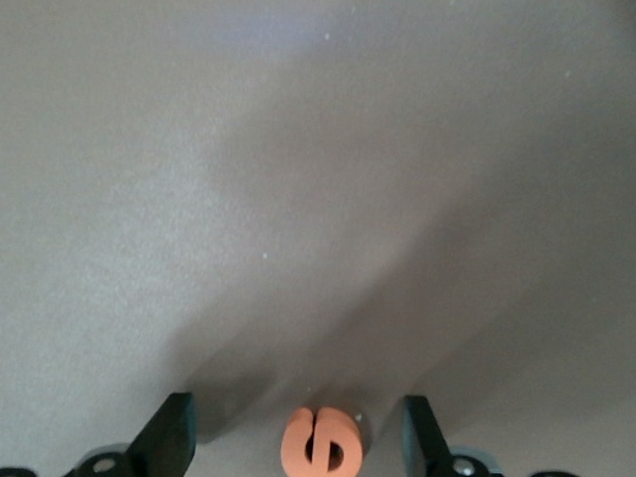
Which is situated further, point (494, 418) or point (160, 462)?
point (494, 418)

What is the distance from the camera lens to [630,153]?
137 mm

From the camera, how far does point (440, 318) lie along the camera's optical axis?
0.15m

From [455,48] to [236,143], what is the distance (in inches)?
2.74

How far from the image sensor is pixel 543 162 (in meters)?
0.14

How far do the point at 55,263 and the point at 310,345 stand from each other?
0.275 feet

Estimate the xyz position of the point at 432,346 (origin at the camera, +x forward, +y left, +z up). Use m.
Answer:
(0.147, -0.036, -0.034)

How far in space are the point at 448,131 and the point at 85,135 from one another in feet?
0.36

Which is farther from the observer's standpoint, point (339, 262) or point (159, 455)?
point (339, 262)

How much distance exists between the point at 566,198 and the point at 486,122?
3.4 cm

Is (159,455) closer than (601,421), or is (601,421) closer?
(159,455)

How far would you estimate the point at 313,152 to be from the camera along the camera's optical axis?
0.14 m

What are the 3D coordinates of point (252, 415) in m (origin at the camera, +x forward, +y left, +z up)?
(0.154, 0.021, -0.057)

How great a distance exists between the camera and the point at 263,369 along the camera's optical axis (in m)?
0.15

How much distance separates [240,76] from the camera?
0.457ft

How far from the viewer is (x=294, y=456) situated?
147 millimetres

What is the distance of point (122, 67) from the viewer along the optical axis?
0.461ft

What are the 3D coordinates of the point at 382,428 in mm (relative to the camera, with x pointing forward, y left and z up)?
(152, -21, -62)

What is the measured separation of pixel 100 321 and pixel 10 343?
3.1cm

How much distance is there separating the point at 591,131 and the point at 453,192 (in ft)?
0.14

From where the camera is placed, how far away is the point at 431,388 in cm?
14.9
